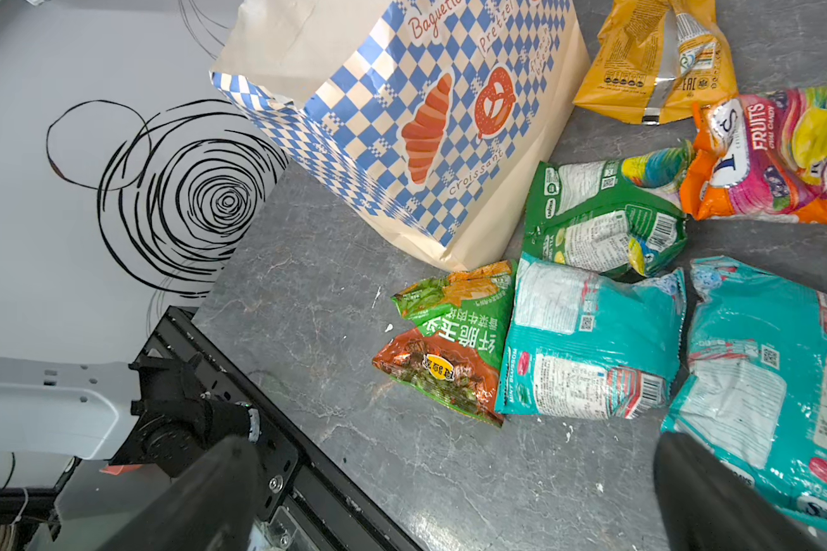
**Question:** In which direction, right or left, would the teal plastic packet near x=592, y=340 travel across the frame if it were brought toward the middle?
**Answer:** left

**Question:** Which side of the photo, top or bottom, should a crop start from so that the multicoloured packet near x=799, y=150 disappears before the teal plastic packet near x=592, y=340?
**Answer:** top

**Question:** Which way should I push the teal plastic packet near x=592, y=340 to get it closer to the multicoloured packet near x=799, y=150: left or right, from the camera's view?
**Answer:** right

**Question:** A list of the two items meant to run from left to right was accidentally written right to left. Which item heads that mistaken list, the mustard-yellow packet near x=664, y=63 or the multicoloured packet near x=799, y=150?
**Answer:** the multicoloured packet

